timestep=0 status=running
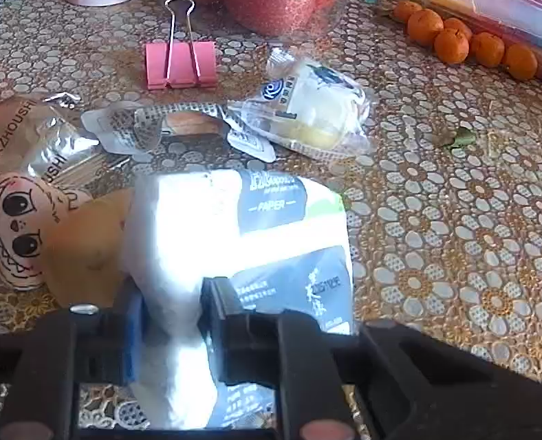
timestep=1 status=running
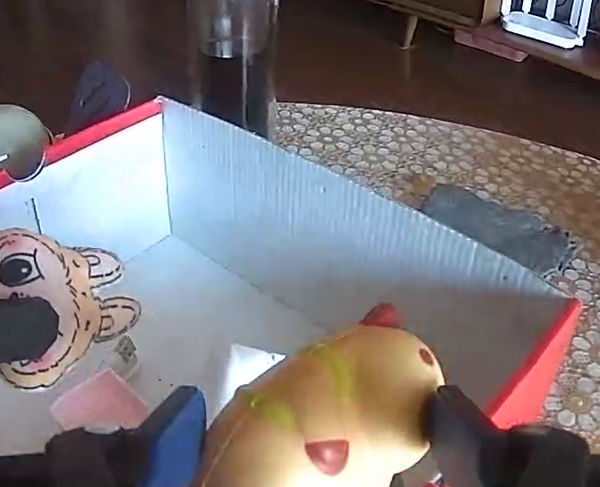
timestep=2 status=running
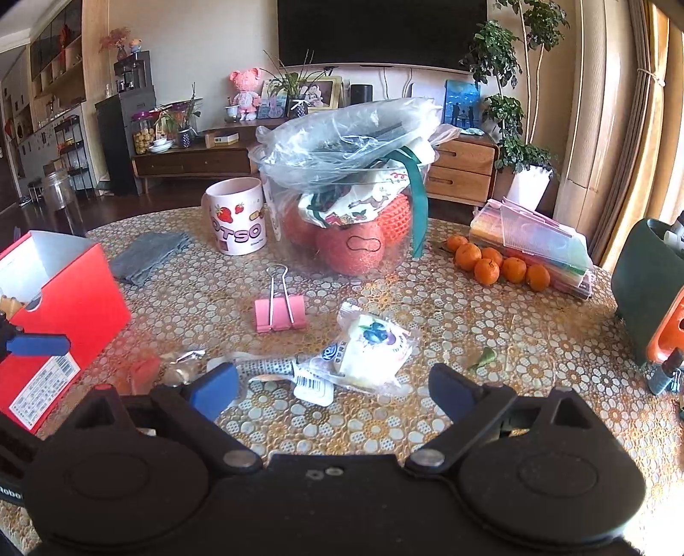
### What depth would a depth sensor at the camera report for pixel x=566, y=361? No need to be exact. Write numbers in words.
twenty-seven centimetres

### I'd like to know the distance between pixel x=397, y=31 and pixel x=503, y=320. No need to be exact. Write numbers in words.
one hundred seventy-one centimetres

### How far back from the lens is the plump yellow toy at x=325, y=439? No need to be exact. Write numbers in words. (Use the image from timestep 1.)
thirteen centimetres

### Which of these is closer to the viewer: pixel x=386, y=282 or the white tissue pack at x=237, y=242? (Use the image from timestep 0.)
the white tissue pack at x=237, y=242

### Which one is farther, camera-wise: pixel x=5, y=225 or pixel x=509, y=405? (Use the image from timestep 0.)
pixel x=5, y=225

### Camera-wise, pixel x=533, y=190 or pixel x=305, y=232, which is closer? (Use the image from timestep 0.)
pixel x=305, y=232

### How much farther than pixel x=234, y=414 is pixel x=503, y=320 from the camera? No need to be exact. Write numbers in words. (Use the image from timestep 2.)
eight centimetres

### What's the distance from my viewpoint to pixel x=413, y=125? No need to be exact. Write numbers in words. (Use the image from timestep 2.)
thirty-two centimetres

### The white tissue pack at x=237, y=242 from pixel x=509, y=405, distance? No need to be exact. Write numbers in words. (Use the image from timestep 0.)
nine centimetres

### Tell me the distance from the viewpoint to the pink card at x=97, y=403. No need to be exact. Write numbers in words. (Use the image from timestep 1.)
thirty-two centimetres

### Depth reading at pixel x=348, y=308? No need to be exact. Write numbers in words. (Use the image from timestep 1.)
thirty-seven centimetres

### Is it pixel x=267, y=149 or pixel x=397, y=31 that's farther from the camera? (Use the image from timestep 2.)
pixel x=397, y=31

